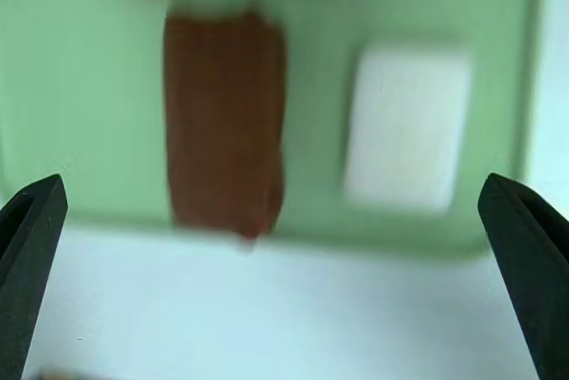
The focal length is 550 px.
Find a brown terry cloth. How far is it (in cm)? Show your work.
Location: (225, 54)
Edges: (225, 18), (225, 230)
Span in the image = 230 - 18 = 212 px
Real span ≈ 11.9 cm
Distance = focal length · real span / span in the image = 550 · 11.9 / 212 = 30.9 cm
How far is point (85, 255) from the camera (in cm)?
43.6
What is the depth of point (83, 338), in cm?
45.9
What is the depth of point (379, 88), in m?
0.290
